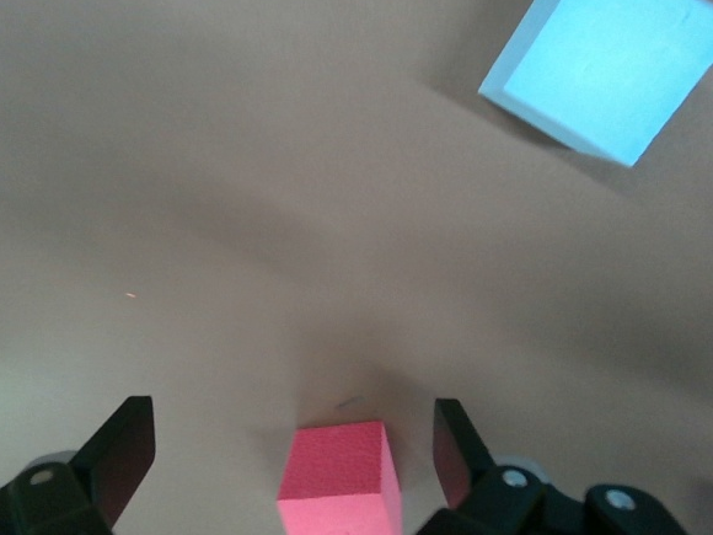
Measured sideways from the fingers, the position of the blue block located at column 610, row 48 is 11.5 cm right.
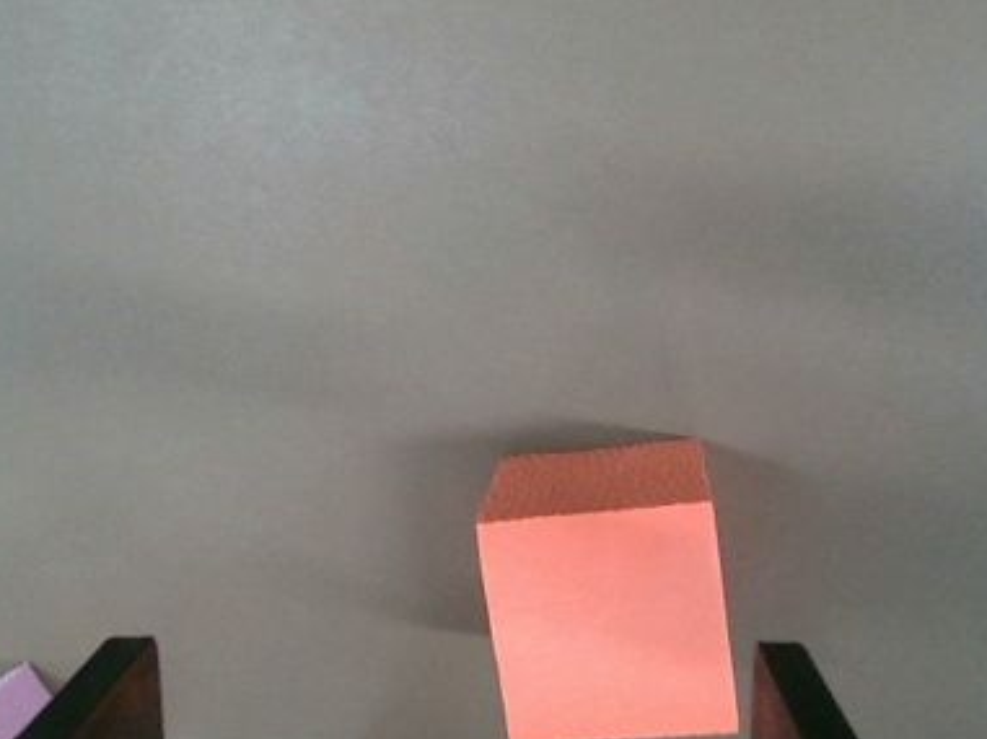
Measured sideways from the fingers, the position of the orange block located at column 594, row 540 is 2.9 cm right.
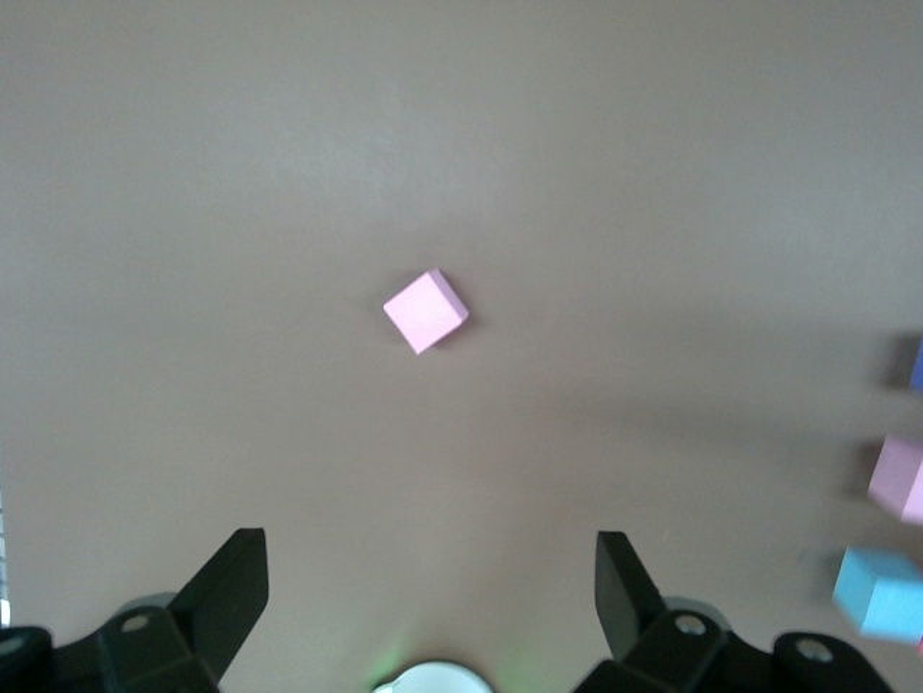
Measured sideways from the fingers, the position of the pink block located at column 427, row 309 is 3.0 cm left.
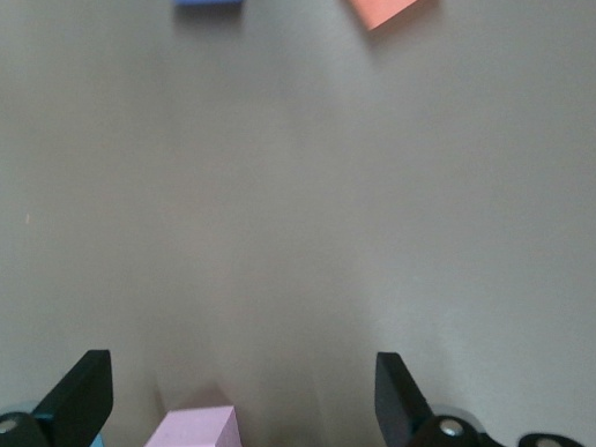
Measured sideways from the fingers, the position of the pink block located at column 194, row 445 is 4.9 cm left.
